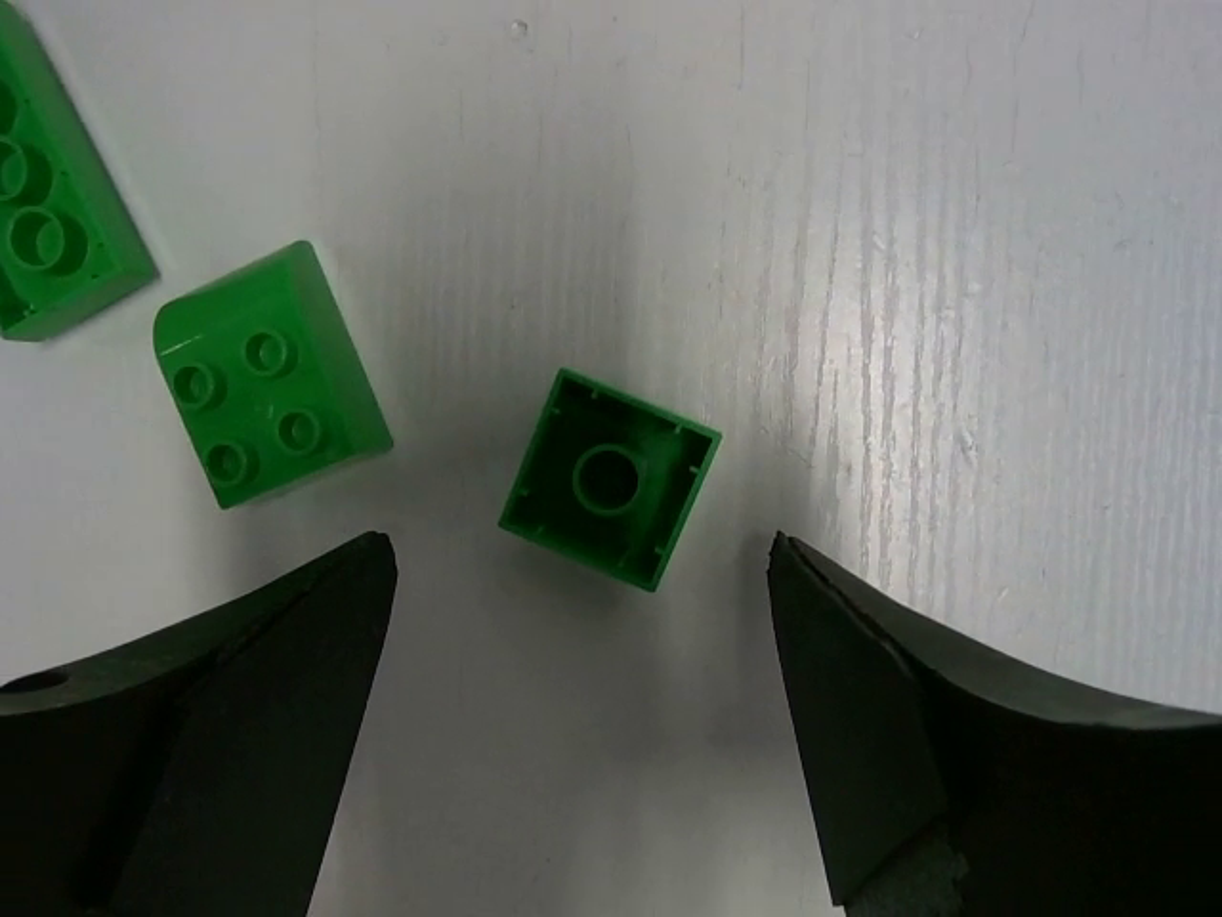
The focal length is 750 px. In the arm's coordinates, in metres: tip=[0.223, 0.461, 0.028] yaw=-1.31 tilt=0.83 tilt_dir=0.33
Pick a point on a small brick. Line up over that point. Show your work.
Small brick: pixel (611, 480)
Spot straight below the gripper: (579, 553)
Error right in the image ≈ 0.007 m
Error up in the image ≈ 0.016 m
Image right, in the arm's axes = (cos(yaw), sin(yaw)) = (cos(-1.31), sin(-1.31)) = (0.258, -0.966)
Image up, in the arm's axes = (-sin(yaw), cos(yaw)) = (0.966, 0.258)
Move = error right * image right + error up * image up = 0.007 * (0.258, -0.966) + 0.016 * (0.966, 0.258) = (0.017, -0.003) m
New position = tip + move = (0.223, 0.461) + (0.017, -0.003) = (0.240, 0.458) m
Distance to move = sqrt(0.017^2 + (-0.003)^2) = 0.017 m
Already lined up (within 0.02 m)? 0.017 < 0.02, so yes
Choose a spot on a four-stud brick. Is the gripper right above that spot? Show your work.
Four-stud brick: pixel (273, 375)
Spot straight below the gripper: (579, 553)
Error right in the image ≈ -0.056 m
Error up in the image ≈ 0.035 m
Image right, in the arm's axes = (cos(yaw), sin(yaw)) = (cos(-1.31), sin(-1.31)) = (0.258, -0.966)
Image up, in the arm's axes = (-sin(yaw), cos(yaw)) = (0.966, 0.258)
Move = error right * image right + error up * image up = -0.056 * (0.258, -0.966) + 0.035 * (0.966, 0.258) = (0.019, 0.063) m
New position = tip + move = (0.223, 0.461) + (0.019, 0.063) = (0.242, 0.524) m
Distance to move = sqrt(0.019^2 + 0.063^2) = 0.066 m
Lined up (within 0.02 m)? 0.066 >= 0.02, so no
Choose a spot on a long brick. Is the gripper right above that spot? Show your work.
Long brick: pixel (48, 201)
Spot straight below the gripper: (579, 553)
Error right in the image ≈ -0.113 m
Error up in the image ≈ 0.073 m
Image right, in the arm's axes = (cos(yaw), sin(yaw)) = (cos(-1.31), sin(-1.31)) = (0.258, -0.966)
Image up, in the arm's axes = (-sin(yaw), cos(yaw)) = (0.966, 0.258)
Move = error right * image right + error up * image up = -0.113 * (0.258, -0.966) + 0.073 * (0.966, 0.258) = (0.041, 0.128) m
New position = tip + move = (0.223, 0.461) + (0.041, 0.128) = (0.264, 0.589) m
Distance to move = sqrt(0.041^2 + 0.128^2) = 0.134 m
Lined up (within 0.02 m)? 0.134 >= 0.02, so no
